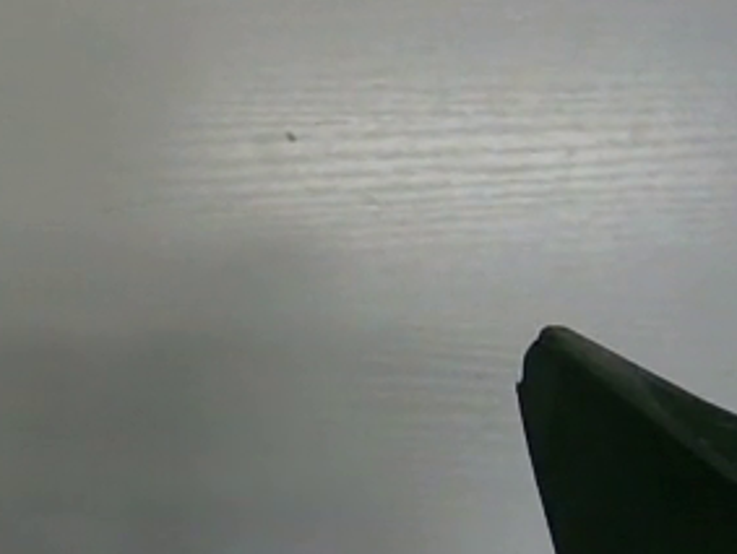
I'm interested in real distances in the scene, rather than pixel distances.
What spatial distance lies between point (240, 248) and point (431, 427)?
2.83 inches

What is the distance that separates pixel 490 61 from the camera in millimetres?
288

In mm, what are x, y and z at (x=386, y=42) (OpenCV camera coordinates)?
(5, -66, 285)

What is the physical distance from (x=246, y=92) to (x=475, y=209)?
0.071 metres

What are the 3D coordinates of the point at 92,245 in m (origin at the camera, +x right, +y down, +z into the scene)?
(-0.077, -0.009, 0.279)

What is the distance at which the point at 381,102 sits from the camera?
11.25 inches

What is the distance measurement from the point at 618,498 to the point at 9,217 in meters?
0.206

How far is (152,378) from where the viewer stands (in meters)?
0.283

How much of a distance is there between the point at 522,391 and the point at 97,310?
0.159m

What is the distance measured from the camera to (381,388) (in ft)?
0.949

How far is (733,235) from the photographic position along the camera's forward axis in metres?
0.298

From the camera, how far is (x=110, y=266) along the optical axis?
280 millimetres

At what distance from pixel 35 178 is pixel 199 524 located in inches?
4.19

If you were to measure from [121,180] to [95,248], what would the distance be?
0.020m

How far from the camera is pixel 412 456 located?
0.291m

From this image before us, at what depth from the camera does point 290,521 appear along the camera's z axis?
28.9cm

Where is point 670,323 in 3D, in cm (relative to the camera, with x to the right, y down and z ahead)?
(8.2, 1.2, 29.7)

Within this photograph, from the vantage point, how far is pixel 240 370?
0.935ft
